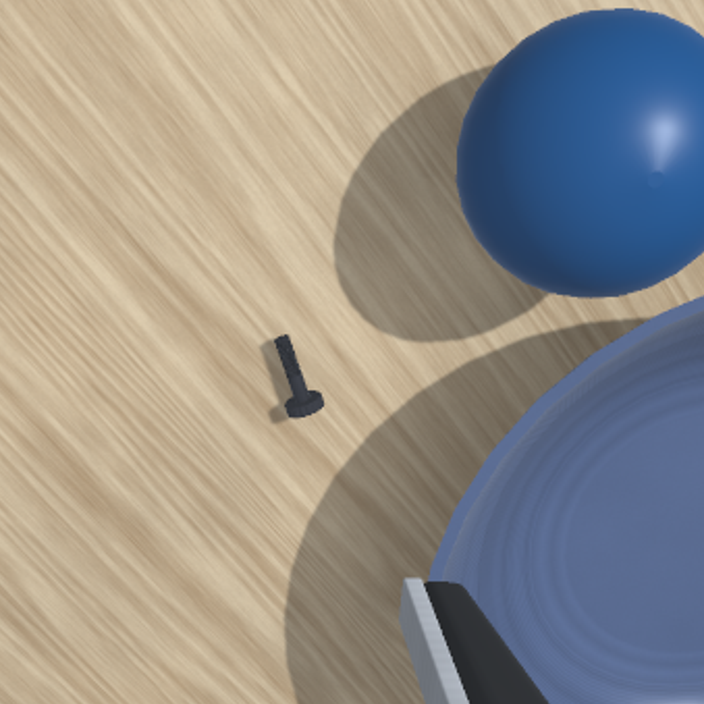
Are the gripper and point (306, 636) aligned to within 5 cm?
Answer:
no
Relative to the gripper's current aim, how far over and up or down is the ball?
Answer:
7.4 cm right; 4.1 cm up
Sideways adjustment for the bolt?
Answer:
2.5 cm right
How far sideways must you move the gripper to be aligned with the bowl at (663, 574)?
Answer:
12.6 cm right
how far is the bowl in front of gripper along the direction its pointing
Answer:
13.2 cm
